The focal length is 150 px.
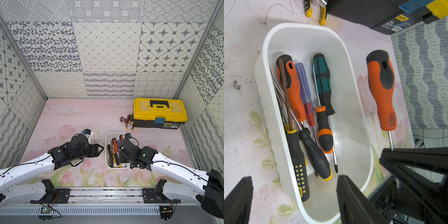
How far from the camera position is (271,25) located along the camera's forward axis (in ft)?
0.737

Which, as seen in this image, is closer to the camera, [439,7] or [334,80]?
[334,80]

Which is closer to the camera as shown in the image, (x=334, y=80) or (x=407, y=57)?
(x=334, y=80)

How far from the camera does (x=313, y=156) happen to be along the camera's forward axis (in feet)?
0.773

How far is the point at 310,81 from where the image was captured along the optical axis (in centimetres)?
27.4

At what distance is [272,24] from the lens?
225mm

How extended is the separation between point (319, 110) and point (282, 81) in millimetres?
83

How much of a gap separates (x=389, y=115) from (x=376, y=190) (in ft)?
0.936

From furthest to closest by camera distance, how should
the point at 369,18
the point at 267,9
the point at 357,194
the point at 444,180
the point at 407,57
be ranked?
the point at 407,57
the point at 369,18
the point at 267,9
the point at 444,180
the point at 357,194

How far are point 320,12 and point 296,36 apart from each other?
0.156 metres

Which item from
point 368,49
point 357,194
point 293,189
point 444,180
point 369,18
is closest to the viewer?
point 357,194

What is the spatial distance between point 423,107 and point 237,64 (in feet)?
2.243

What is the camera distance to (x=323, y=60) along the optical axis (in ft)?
0.877

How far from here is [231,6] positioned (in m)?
0.175

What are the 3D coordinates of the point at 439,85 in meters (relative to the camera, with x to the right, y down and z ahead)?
(0.347, -0.092, 0.636)

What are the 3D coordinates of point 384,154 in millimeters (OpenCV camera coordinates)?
(54, 47, 204)

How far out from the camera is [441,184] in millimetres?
205

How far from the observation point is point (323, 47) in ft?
0.871

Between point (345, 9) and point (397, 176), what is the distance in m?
0.324

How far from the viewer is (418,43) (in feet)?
2.102

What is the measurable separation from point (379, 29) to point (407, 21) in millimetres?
73

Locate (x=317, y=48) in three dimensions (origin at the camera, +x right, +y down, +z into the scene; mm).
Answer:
(-35, -110, 265)

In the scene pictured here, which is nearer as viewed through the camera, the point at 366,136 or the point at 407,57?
the point at 366,136
